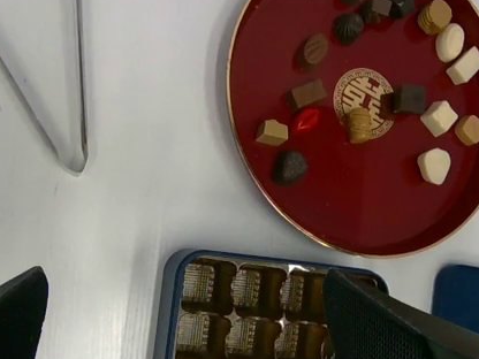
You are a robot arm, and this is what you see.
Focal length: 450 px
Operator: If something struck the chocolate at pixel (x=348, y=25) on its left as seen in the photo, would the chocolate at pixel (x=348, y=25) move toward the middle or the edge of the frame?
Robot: The edge
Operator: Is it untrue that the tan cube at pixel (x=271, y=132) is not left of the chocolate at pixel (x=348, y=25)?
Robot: Yes
